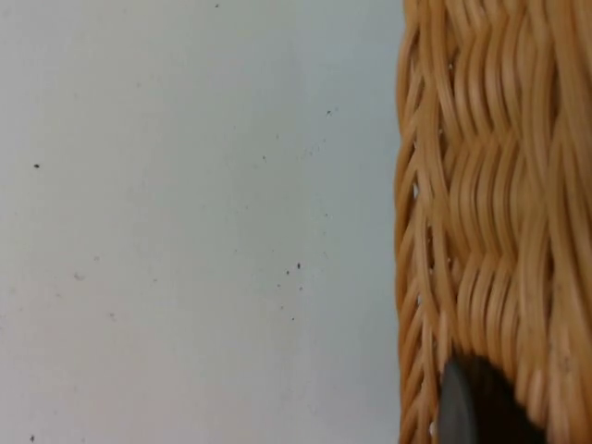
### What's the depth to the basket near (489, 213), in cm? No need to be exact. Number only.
11

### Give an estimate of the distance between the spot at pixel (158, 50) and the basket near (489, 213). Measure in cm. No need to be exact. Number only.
17

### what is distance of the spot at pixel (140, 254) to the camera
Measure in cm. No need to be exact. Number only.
23

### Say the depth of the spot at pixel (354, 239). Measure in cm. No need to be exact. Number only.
27

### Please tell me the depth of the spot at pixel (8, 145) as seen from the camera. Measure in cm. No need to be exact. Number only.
21

